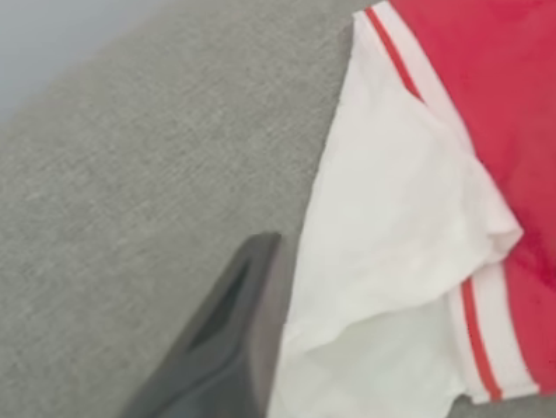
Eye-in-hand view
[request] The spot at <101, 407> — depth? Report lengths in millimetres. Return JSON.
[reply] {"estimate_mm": 233}
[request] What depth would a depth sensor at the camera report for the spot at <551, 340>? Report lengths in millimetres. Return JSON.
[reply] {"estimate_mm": 182}
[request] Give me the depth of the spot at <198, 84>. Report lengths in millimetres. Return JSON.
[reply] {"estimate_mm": 291}
